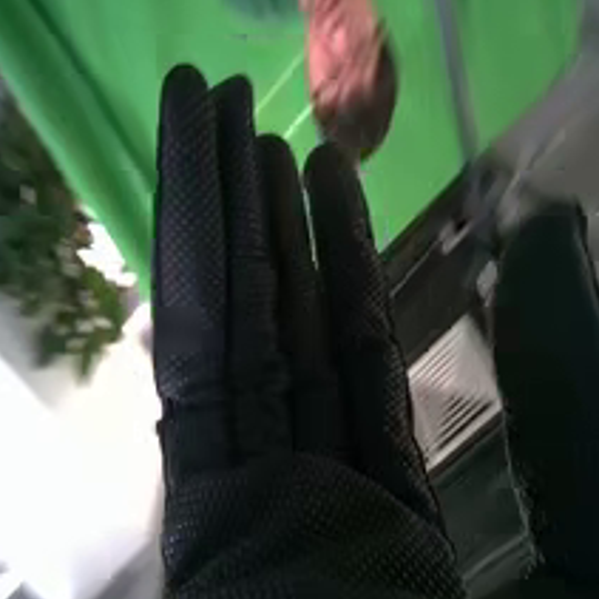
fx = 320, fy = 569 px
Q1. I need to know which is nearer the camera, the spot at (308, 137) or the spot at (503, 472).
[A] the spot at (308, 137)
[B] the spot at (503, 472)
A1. A

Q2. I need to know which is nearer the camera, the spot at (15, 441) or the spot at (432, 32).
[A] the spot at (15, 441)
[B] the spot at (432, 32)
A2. B

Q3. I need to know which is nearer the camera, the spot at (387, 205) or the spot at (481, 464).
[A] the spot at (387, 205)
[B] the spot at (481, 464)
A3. A

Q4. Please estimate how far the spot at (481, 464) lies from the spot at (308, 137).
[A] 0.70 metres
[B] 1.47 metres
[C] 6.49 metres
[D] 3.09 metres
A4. B

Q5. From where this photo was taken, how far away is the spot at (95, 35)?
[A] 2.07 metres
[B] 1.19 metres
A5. B

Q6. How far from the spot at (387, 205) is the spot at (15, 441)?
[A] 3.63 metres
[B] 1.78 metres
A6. A

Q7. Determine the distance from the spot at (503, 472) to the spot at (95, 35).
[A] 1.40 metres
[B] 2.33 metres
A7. B

